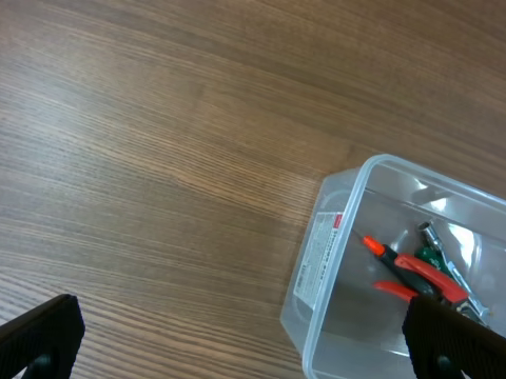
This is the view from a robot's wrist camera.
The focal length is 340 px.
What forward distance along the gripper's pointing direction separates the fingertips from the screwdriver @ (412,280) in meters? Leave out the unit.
0.21
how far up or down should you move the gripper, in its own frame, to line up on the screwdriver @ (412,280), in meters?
down by 0.17
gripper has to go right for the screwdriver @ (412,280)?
Yes
